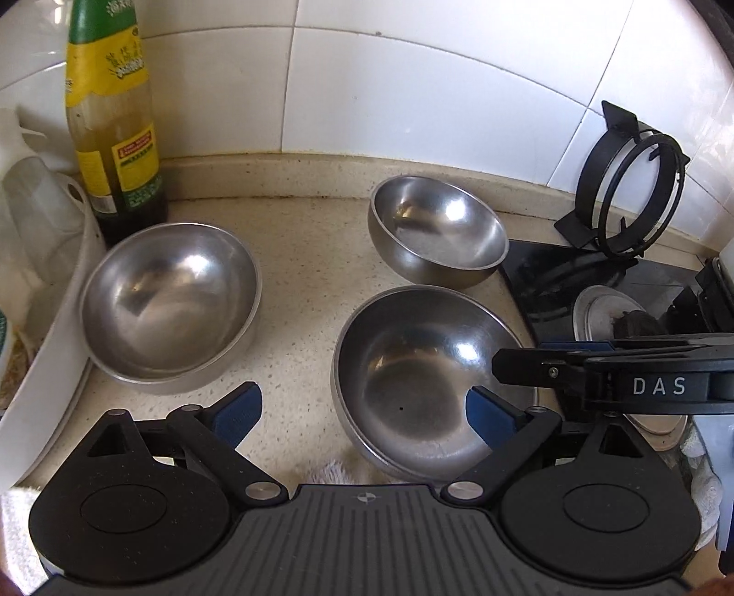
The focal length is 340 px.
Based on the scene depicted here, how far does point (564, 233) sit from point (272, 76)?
38.7cm

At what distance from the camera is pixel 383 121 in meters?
0.293

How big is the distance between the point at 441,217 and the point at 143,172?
256mm

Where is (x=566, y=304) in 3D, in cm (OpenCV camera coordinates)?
(20.2, -0.3, 30.6)

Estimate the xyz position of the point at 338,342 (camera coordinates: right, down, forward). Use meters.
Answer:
(-0.014, 0.017, 0.163)

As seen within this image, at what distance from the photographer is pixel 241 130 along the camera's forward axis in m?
0.270

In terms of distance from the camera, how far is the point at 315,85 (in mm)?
251

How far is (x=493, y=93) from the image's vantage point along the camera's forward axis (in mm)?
279

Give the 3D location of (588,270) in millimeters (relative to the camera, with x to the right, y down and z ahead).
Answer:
(271, -45, 356)

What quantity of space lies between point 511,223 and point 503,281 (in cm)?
11.4

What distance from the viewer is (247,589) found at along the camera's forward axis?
0.034 metres

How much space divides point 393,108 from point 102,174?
257 millimetres

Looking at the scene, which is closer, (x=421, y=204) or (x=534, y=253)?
(x=421, y=204)

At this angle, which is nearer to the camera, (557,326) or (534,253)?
(557,326)

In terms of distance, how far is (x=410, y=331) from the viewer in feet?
0.649

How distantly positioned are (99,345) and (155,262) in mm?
67

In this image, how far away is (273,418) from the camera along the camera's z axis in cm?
19.2

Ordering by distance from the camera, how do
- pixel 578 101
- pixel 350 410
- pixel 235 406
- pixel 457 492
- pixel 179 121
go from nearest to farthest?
pixel 457 492
pixel 235 406
pixel 350 410
pixel 179 121
pixel 578 101

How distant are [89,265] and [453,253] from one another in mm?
283

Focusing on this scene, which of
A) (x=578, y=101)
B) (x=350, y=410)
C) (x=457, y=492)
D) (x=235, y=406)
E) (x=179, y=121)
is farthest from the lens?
(x=578, y=101)

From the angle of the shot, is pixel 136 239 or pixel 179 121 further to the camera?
pixel 179 121

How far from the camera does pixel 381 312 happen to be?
0.186 metres

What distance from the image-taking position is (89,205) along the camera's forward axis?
19.3 cm
